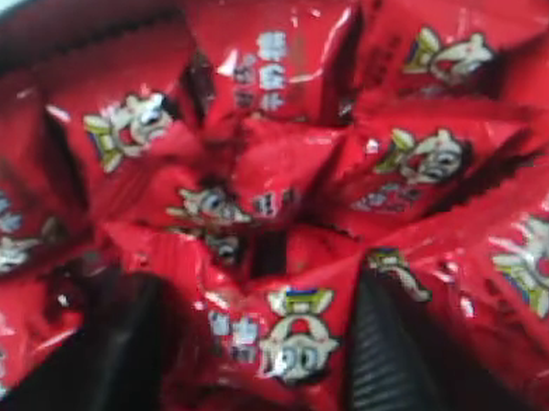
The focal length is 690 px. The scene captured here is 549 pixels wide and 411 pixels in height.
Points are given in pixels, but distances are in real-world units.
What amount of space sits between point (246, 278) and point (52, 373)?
0.040 meters

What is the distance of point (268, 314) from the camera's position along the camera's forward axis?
11.2 centimetres

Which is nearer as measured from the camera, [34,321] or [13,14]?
[13,14]

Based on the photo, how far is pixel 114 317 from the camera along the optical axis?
9.9 cm

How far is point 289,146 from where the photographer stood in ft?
0.359

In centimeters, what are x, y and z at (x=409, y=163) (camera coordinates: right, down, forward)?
(2.1, -0.7, 11.0)

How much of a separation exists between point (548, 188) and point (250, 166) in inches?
1.91

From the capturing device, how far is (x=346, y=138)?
0.109 meters

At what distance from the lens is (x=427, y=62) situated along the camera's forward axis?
0.343 feet

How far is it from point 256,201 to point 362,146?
19mm

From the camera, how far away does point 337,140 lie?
0.109m

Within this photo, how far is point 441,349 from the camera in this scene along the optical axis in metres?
0.092

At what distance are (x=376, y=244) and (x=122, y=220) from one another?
42mm

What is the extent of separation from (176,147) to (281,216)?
0.81 inches

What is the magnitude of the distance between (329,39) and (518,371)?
0.061 meters

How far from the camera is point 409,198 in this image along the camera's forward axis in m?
0.117

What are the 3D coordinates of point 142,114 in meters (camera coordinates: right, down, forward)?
(-0.021, -0.015, 0.111)

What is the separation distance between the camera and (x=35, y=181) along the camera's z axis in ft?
0.373

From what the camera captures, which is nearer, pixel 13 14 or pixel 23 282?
pixel 13 14

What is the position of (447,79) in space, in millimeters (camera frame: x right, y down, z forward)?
(27, -20, 107)
